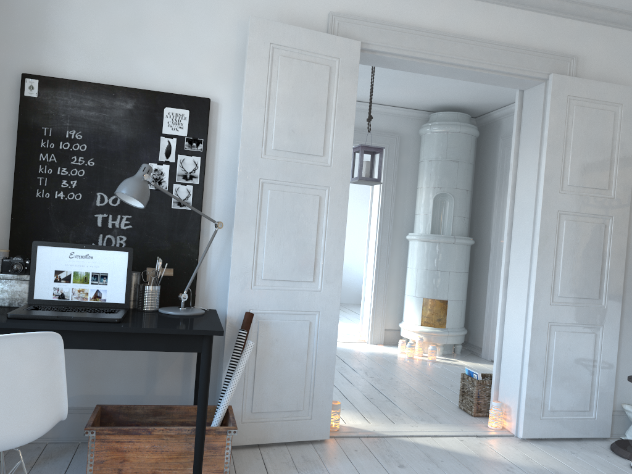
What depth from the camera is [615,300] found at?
11.9 ft

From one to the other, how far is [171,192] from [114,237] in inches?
15.2

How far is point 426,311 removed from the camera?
6.09m

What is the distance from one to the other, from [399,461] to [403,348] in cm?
307

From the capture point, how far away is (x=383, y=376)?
4.95m

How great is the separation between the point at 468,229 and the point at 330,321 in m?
4.09

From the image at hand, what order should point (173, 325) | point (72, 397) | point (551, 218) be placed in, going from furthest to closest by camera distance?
point (551, 218)
point (72, 397)
point (173, 325)

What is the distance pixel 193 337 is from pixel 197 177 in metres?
1.01

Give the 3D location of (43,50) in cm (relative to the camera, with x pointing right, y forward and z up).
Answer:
(-142, 286, 103)

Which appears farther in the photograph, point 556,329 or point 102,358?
point 556,329

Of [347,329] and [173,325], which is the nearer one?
[173,325]

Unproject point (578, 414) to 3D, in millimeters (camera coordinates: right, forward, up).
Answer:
(1722, 3589, -1098)

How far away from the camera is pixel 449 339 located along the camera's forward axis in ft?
19.9

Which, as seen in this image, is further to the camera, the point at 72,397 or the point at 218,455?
the point at 72,397

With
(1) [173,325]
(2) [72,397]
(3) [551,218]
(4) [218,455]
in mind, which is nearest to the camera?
(1) [173,325]

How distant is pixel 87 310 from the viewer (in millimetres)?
2490

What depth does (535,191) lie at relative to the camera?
140 inches

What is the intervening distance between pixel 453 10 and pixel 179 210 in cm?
208

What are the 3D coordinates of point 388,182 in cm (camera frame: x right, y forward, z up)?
(86, 647, 76)

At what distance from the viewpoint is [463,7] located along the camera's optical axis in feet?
11.1

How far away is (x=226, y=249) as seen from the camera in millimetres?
3106

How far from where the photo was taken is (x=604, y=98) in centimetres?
355

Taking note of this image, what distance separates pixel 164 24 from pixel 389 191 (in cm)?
391
